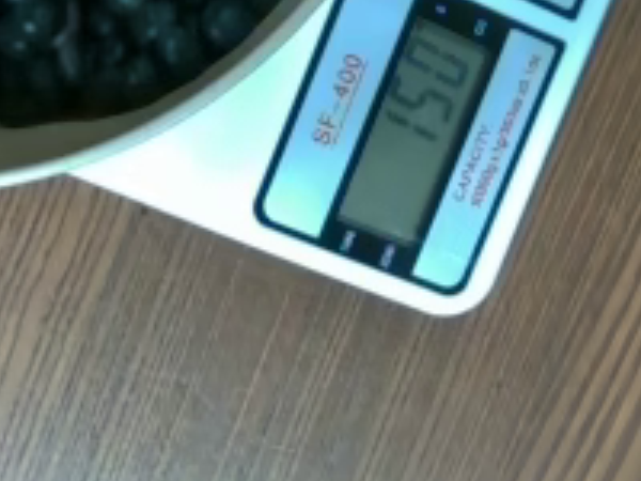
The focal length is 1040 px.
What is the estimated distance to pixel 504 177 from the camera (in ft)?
0.835

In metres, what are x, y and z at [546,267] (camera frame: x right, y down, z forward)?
(0.060, 0.007, 0.271)

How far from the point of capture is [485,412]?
276 mm

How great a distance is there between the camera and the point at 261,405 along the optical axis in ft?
0.906

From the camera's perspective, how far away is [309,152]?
0.250m

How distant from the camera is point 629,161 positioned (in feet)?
0.879

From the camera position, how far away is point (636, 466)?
0.276 metres

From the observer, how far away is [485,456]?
277mm

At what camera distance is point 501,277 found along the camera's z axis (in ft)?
0.891

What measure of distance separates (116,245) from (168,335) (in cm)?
2.7

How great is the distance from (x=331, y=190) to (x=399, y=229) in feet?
0.063

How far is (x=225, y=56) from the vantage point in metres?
0.201

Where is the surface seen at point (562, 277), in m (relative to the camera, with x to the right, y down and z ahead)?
(0.064, 0.010, 0.271)

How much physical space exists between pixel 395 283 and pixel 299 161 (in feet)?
0.126

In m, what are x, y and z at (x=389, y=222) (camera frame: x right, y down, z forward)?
(0.017, -0.004, 0.255)

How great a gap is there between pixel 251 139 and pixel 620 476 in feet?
0.440
